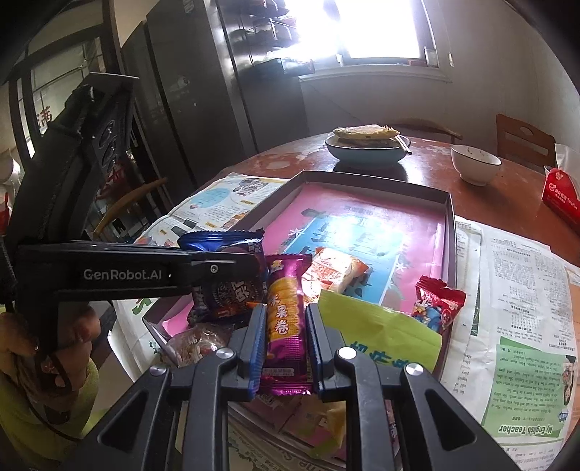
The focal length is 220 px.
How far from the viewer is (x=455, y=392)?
102mm

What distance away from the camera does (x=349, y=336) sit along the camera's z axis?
106 mm

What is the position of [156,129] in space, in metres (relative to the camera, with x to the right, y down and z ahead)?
(-0.827, -0.782, 1.058)

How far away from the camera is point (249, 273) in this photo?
14.5 cm

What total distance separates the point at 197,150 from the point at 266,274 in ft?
3.632

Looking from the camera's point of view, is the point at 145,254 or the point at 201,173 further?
the point at 201,173

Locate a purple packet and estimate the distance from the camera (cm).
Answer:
(286, 319), 11.0 cm

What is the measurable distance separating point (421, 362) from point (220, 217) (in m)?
0.342

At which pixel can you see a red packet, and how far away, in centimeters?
(439,304), 11.0 centimeters

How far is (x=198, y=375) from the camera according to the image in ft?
0.205

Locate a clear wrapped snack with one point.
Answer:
(196, 341)

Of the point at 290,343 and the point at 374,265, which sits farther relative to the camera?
the point at 374,265

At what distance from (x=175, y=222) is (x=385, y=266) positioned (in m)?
0.364

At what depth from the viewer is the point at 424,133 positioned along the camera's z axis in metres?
0.915

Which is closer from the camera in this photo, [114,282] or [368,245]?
[114,282]

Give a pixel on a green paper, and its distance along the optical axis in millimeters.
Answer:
(381, 333), 96 millimeters

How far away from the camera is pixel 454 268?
14.6 cm

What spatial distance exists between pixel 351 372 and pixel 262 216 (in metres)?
0.236

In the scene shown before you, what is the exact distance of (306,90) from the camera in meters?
1.091

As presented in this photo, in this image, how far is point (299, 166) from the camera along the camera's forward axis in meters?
0.473

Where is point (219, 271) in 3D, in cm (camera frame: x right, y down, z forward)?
(-3.9, 1.0, 12.4)
